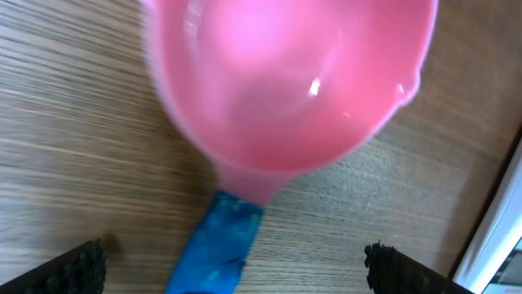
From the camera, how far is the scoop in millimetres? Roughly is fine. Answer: About 103 millimeters.
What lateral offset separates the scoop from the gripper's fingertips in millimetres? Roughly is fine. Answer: From here, 17 millimeters right.
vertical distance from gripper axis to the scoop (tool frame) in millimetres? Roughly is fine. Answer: 54 millimeters up in the tool frame.
